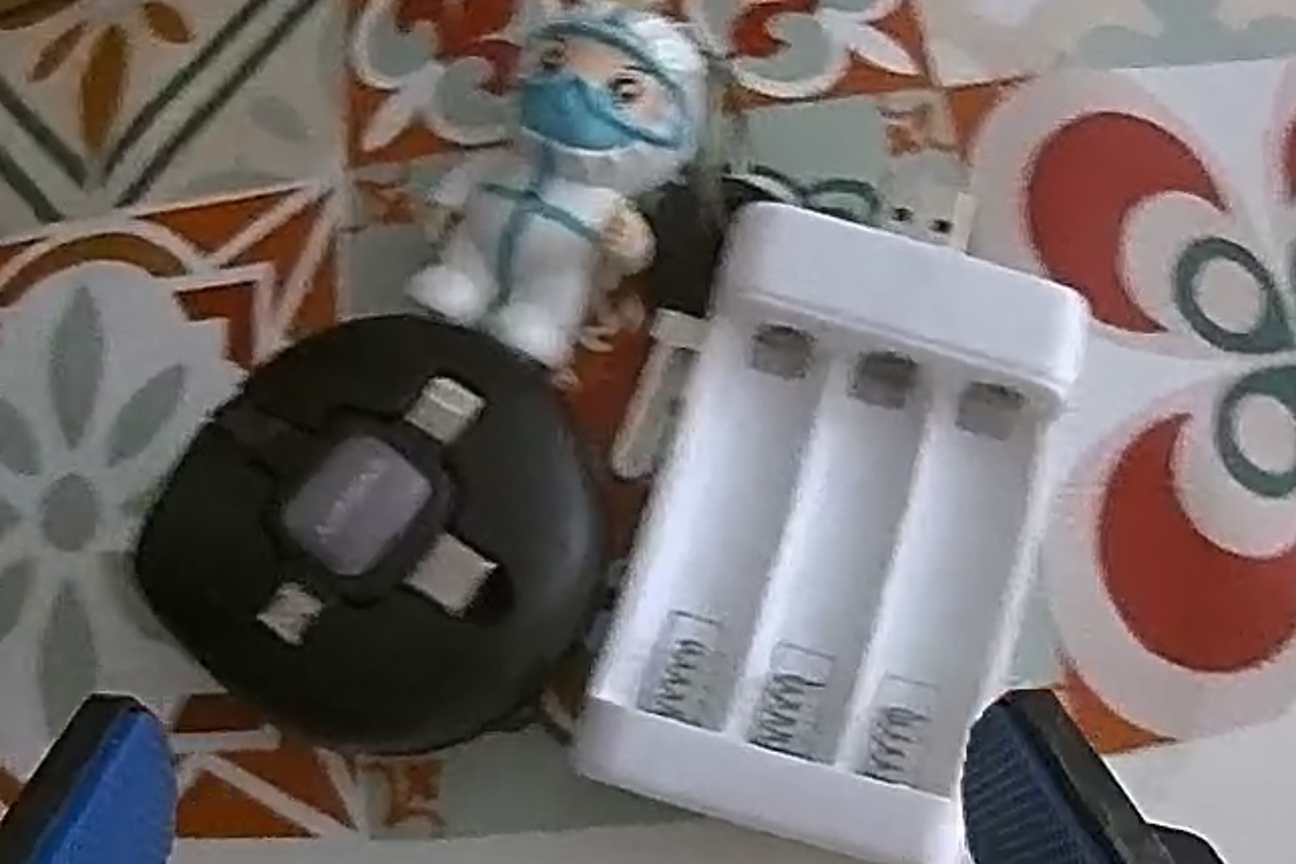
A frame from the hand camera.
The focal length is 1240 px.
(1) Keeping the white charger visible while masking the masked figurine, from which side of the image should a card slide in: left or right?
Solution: left
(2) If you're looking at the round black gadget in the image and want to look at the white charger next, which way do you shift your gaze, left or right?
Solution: right
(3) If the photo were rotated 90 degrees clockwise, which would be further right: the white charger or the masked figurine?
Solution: the masked figurine
